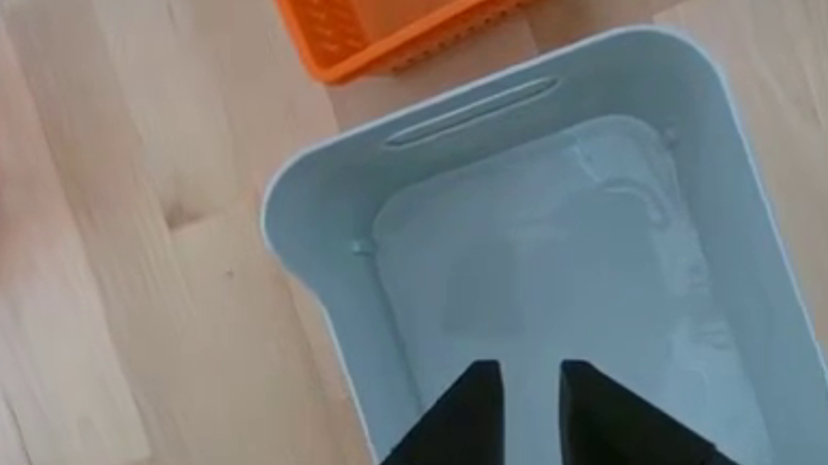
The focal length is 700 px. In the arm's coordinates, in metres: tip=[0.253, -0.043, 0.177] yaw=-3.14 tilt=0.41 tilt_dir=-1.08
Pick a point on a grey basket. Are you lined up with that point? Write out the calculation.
Grey basket: pixel (536, 257)
Going straight down, the gripper lands at: (588, 329)
Offset right in the picture ≈ -0.020 m
Offset up in the picture ≈ 0.029 m
Picture right, in the arm's axes = (cos(yaw), sin(yaw)) = (cos(-3.14), sin(-3.14)) = (-1.000, -0.002)
Picture up, in the arm's axes = (-sin(yaw), cos(yaw)) = (0.002, -1.000)
Move = offset right · picture right + offset up · picture up = -0.020 · (-1.000, -0.002) + 0.029 · (0.002, -1.000) = (0.020, -0.029) m
Target = tip + move = (0.253, -0.043) + (0.020, -0.029) = (0.273, -0.072) m
Length of the move = √(0.020² + (-0.029)²) = 0.035 m
Lined up (within 0.02 m)? 0.035 ≥ 0.02, so no
